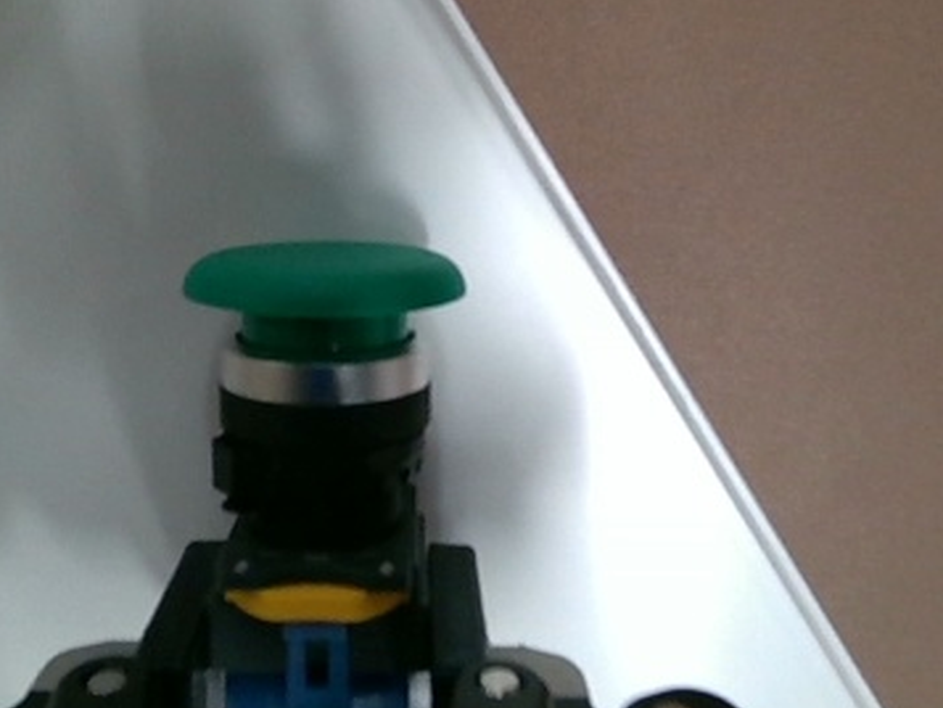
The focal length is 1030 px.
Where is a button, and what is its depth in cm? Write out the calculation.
Pixel: (326, 291)
Edges: (202, 302), (447, 302)
Apparent size = 447 - 202 = 245 px
Actual size ~ 3.3 cm
Depth = focal length * actual size / apparent size = 1030 * 3.3 / 245 = 13.9 cm
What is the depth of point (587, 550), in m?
0.166
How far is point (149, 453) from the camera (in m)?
0.165
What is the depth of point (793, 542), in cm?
24.6
